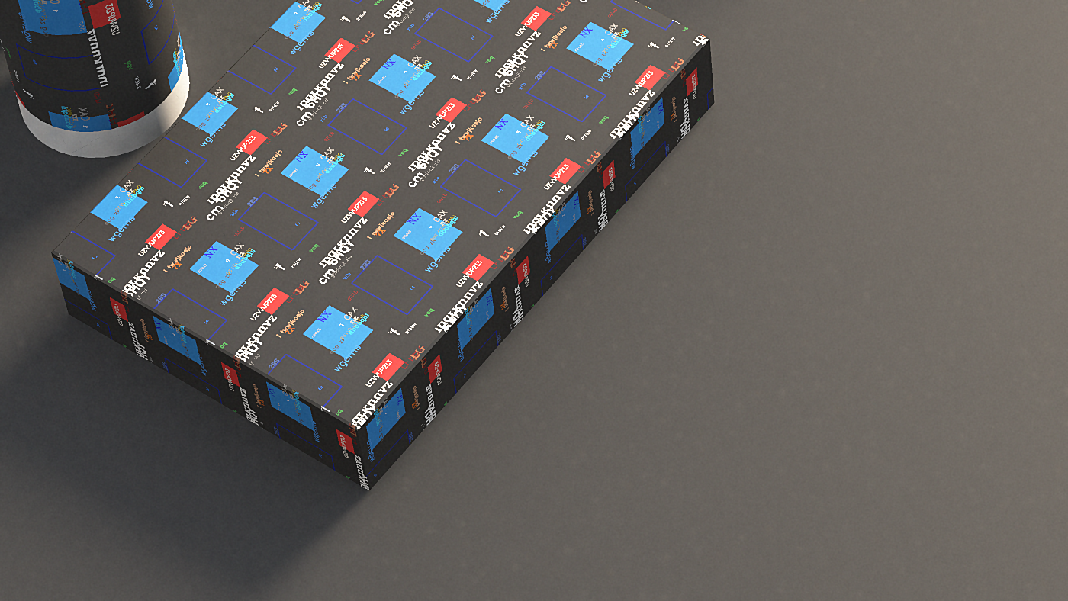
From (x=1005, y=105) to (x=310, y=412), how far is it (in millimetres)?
282

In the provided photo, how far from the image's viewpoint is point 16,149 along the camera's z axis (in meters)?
1.518

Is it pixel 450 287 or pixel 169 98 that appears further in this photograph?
pixel 169 98

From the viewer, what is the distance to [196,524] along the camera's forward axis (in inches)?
55.63

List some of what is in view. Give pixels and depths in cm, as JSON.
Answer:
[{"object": "box", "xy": [380, 205], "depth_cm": 144.1}]

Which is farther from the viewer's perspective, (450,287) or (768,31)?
(768,31)

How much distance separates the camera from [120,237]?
144.2 centimetres

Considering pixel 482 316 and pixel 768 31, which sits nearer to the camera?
pixel 482 316

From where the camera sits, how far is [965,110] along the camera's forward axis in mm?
1494

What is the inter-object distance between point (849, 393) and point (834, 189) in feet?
0.291

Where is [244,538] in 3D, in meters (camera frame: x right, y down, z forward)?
(-0.098, 0.080, 1.408)

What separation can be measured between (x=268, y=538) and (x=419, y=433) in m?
0.064

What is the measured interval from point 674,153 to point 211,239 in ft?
0.568

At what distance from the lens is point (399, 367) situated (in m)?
1.399

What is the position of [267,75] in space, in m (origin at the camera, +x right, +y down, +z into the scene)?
(-0.094, -0.080, 1.480)

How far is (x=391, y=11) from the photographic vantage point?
1.494 metres

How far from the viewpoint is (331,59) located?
148.2cm

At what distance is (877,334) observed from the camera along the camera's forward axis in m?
1.438
